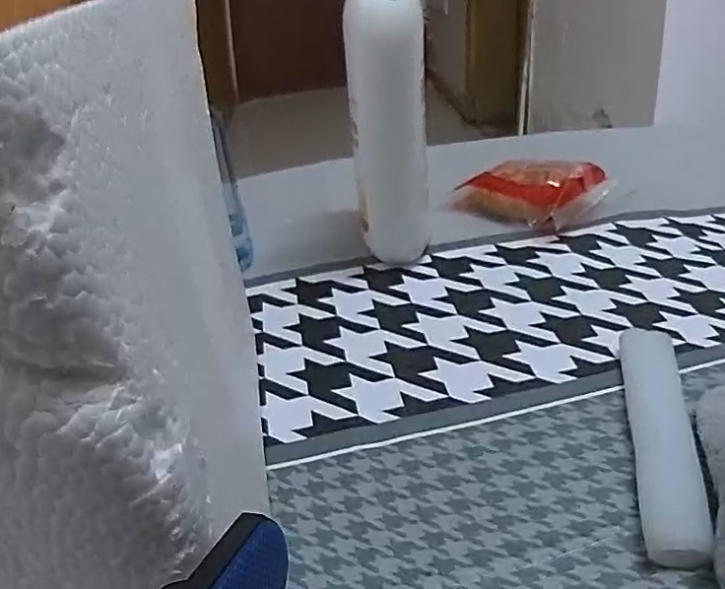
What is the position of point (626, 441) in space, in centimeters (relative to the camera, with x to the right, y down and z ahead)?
(9.2, 5.3, 19.6)

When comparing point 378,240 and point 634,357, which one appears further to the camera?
point 378,240

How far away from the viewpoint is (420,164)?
293 millimetres

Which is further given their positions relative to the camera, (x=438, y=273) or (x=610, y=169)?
(x=610, y=169)

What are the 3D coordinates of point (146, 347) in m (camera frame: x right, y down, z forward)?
(-0.038, 0.008, 0.102)

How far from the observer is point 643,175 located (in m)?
0.38

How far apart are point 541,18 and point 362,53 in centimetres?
180.8

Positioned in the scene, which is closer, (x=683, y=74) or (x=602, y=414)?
(x=602, y=414)

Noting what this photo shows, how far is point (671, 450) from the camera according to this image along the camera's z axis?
17.4cm

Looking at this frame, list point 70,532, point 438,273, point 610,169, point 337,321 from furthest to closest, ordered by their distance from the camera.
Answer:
point 610,169 > point 438,273 > point 337,321 > point 70,532

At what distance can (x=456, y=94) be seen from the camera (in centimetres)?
296.1

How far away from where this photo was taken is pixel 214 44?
9.735 ft

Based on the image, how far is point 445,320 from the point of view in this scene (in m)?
0.27

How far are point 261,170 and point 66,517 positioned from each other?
8.478 ft

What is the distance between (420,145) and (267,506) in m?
0.18

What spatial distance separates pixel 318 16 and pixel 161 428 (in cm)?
377.0

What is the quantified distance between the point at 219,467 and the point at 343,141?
9.019 ft

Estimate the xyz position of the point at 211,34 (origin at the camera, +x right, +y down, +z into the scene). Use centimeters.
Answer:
(-85.0, -131.6, 288.4)

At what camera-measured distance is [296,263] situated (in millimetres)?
334

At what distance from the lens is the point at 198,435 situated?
0.405ft

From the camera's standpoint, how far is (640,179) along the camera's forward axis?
1.243 feet

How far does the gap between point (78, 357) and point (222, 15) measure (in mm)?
3643

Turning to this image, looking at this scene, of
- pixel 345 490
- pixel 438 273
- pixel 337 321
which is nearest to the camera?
pixel 345 490
